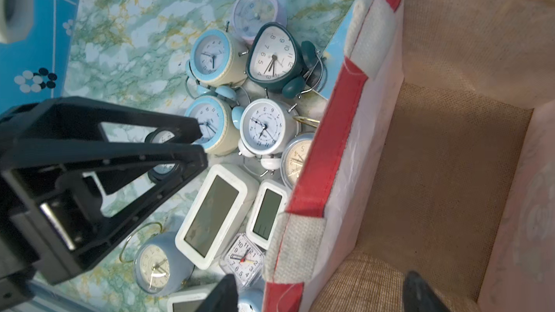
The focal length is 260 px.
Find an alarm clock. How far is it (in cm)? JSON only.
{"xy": [217, 61], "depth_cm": 40.2}
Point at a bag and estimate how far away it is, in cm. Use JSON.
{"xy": [486, 175], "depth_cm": 32.8}
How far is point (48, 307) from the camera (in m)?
0.50
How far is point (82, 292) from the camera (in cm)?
48.5
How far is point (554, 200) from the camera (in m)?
0.22
